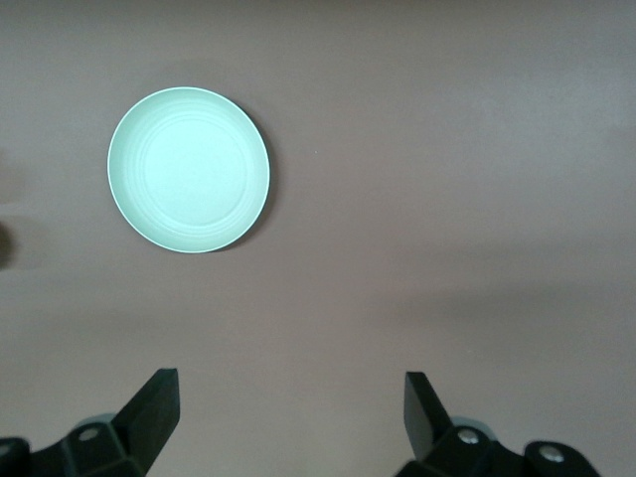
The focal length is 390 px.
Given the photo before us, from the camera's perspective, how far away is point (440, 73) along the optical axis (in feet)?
1.713

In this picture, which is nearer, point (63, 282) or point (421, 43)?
point (421, 43)

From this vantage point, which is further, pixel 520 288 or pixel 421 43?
pixel 520 288

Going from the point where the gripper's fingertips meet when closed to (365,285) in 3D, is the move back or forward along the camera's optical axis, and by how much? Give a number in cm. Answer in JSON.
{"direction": "forward", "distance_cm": 41.1}

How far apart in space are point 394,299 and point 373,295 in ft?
0.105

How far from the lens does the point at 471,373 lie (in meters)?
0.590

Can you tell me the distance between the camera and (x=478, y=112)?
53.0 cm

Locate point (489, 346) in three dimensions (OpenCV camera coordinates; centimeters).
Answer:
(25.7, 16.2, 58.3)

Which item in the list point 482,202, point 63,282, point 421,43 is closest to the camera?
point 421,43

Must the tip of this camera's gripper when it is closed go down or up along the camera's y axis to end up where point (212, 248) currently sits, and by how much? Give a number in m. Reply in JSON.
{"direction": "up", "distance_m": 0.047}

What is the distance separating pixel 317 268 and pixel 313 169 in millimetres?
145

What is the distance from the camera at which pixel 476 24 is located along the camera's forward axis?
511 mm

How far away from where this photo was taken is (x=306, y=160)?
0.547m

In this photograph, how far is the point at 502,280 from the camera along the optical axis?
22.32 inches

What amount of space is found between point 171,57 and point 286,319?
1.346 feet

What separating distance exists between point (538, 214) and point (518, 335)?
18.5 cm

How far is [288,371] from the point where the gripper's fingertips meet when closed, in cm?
46.2

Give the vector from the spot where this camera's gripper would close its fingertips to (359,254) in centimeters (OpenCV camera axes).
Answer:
(6.8, -3.8, 40.4)

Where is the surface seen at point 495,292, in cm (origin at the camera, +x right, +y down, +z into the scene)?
(26.0, 7.8, 57.0)

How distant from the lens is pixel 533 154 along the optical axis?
0.537m

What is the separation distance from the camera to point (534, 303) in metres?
0.570

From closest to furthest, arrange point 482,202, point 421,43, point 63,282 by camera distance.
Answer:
point 421,43, point 482,202, point 63,282

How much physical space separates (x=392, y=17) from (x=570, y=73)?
255mm

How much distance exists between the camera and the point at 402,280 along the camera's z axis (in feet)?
1.875

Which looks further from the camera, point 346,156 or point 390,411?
point 390,411

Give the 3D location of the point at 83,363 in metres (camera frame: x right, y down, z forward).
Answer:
(-0.379, 0.198, 0.611)

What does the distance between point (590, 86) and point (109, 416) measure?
880 mm
